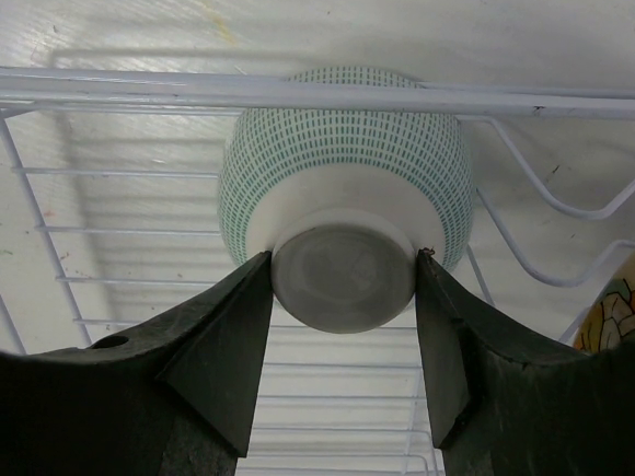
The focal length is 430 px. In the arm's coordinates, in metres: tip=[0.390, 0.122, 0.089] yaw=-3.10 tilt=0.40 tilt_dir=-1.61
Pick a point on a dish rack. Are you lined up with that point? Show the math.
Dish rack: pixel (30, 90)
Where the gripper would land: (343, 264)
Error right in the image ≈ -0.141 m
Error up in the image ≈ 0.046 m
Image right, in the arm's axes = (cos(yaw), sin(yaw)) = (cos(-3.10), sin(-3.10)) = (-0.999, -0.042)
Image up, in the arm's axes = (-sin(yaw), cos(yaw)) = (0.042, -0.999)
Move = error right · image right + error up · image up = -0.141 · (-0.999, -0.042) + 0.046 · (0.042, -0.999) = (0.143, -0.040) m
New position = tip + move = (0.390, 0.122) + (0.143, -0.040) = (0.533, 0.082) m
Distance to move = √(0.143² + (-0.040)²) = 0.148 m
Lined up (within 0.02 m)? 0.148 ≥ 0.02, so no
